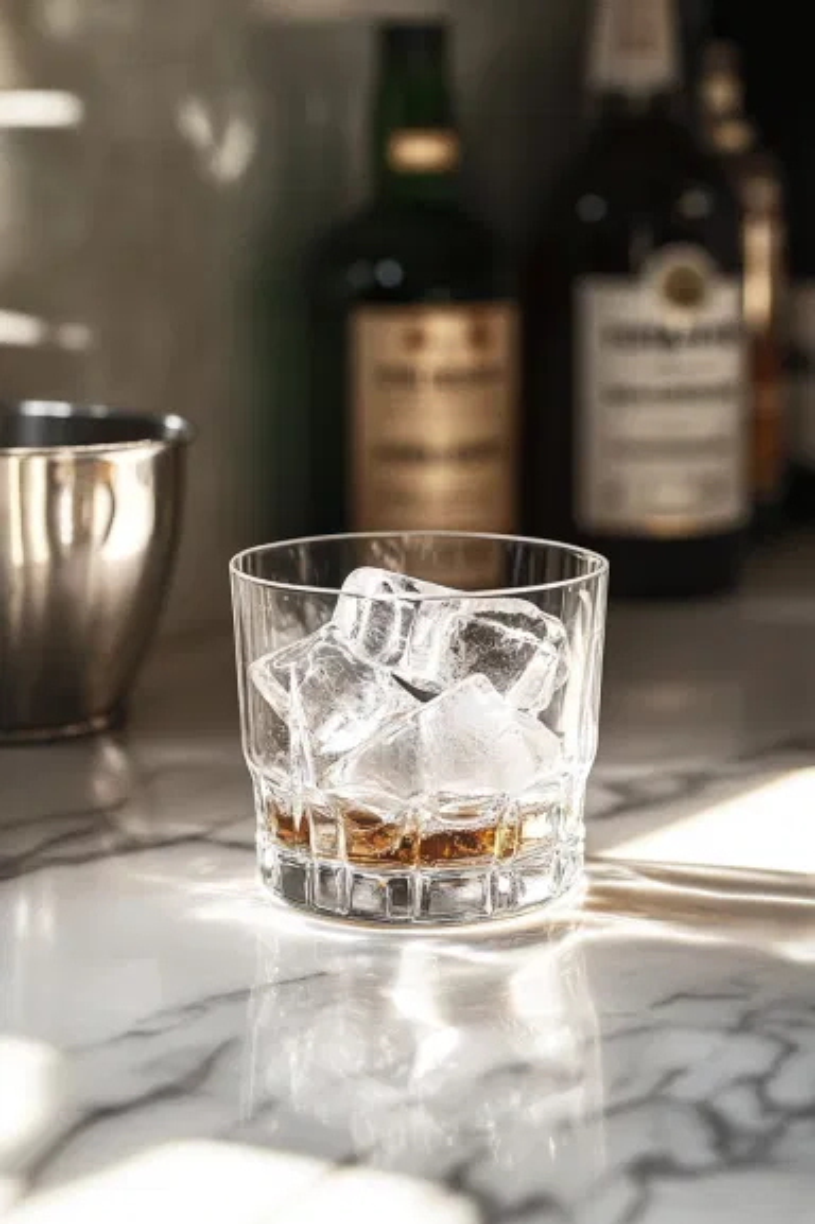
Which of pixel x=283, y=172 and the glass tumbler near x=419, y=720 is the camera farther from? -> Pixel x=283, y=172.
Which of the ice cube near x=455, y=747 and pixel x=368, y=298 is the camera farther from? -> Pixel x=368, y=298.
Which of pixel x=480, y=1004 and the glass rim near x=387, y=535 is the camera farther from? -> The glass rim near x=387, y=535.
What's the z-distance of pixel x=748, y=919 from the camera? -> 76 centimeters.
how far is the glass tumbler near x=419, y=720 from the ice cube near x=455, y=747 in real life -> 1 centimeter.
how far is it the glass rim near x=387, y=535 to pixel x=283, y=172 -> 32 centimeters.
